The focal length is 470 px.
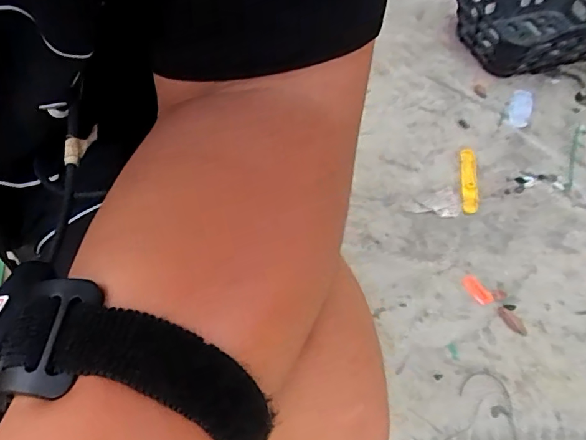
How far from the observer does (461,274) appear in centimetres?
85.3

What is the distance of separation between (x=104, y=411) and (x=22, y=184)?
10.55 inches

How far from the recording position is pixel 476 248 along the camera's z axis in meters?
0.879

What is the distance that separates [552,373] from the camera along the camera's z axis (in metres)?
0.779

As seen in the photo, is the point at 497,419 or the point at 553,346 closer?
the point at 497,419

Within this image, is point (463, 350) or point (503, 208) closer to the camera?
point (463, 350)

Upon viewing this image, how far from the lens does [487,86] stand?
3.647ft

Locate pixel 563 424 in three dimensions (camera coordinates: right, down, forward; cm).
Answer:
(37.2, 29.7, 73.4)

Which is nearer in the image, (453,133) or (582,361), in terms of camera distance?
(582,361)

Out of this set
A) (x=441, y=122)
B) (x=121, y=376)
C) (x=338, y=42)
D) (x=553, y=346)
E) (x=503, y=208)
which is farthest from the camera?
(x=441, y=122)

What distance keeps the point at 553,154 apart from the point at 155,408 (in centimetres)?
105.9

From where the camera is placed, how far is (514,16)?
1171mm

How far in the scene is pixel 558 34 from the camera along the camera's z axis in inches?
43.02

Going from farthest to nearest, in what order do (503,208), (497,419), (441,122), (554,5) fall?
1. (554,5)
2. (441,122)
3. (503,208)
4. (497,419)

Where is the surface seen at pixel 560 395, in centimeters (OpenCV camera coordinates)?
(37.9, 26.5, 76.1)

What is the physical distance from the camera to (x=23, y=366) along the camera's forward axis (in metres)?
0.116

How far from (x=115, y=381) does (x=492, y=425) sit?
0.736 meters

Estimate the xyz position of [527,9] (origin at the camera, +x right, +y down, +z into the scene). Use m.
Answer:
(0.480, -0.445, 1.181)

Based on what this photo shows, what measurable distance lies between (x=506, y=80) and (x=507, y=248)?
1.299 ft

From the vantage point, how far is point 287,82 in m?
0.183

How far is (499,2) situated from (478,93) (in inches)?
9.13

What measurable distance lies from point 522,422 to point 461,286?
8.87 inches

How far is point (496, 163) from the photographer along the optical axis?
0.986 metres
